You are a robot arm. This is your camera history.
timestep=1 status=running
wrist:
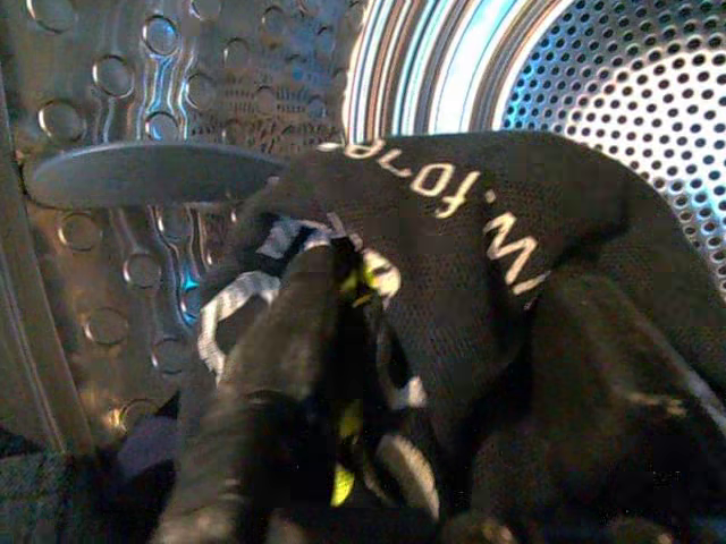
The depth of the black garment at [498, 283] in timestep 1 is 77 mm.
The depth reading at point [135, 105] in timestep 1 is 266 mm.
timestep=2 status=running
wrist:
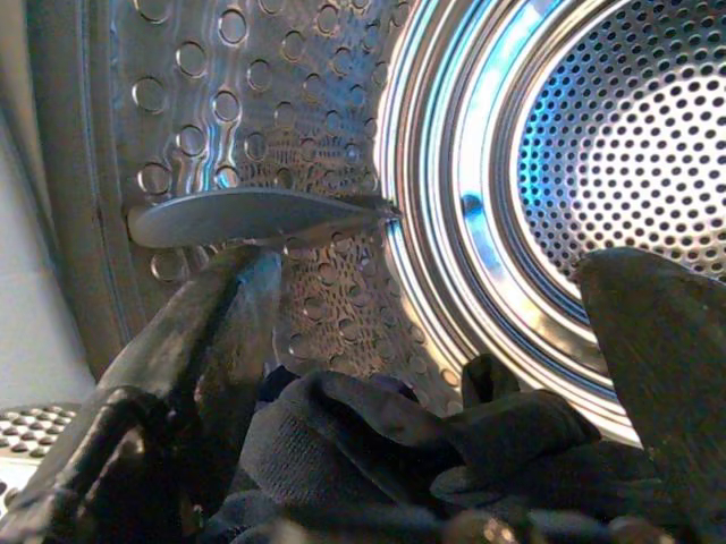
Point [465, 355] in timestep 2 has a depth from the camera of 507 mm.
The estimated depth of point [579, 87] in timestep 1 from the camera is 420 mm.
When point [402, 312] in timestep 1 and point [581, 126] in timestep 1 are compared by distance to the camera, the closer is point [402, 312] in timestep 1.
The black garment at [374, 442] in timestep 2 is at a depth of 121 mm.
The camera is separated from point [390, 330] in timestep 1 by 78 mm.
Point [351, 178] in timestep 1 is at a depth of 86 mm.
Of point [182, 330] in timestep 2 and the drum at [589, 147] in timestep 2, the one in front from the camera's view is point [182, 330] in timestep 2.
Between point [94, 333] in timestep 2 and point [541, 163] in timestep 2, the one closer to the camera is point [94, 333] in timestep 2.
